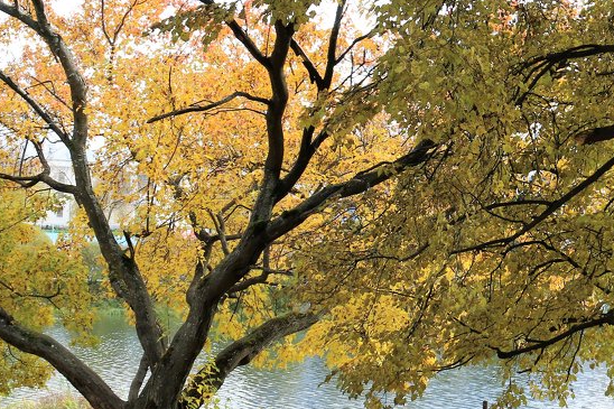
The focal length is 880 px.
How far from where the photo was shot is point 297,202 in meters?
12.1

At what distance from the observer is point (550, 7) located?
759 centimetres

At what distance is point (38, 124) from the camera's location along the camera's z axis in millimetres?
12590

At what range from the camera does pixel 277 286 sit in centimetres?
1287

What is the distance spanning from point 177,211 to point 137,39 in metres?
3.24

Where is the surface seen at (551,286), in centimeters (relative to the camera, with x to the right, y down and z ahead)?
(230, 77, 803)

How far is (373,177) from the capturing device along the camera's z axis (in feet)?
27.8

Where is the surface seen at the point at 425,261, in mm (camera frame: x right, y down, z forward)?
(1000, 482, 7323)

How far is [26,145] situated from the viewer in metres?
13.9

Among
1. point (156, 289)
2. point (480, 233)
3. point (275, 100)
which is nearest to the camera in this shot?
point (480, 233)

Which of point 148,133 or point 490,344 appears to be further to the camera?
point 148,133

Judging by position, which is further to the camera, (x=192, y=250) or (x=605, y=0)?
(x=192, y=250)

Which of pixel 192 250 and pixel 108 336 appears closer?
pixel 192 250

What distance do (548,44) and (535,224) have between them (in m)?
1.58

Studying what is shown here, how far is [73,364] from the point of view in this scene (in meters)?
11.6

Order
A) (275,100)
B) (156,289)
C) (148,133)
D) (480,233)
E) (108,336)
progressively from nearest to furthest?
(480,233), (275,100), (148,133), (156,289), (108,336)

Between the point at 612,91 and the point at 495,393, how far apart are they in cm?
1775

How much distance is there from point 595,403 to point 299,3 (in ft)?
59.9

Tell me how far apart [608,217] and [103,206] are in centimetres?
836

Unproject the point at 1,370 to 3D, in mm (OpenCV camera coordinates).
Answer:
(-4348, 2386, 13216)

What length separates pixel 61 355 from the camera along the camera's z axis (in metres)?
11.5

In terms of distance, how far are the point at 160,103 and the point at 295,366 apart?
18.0m

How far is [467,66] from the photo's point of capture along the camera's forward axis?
458cm
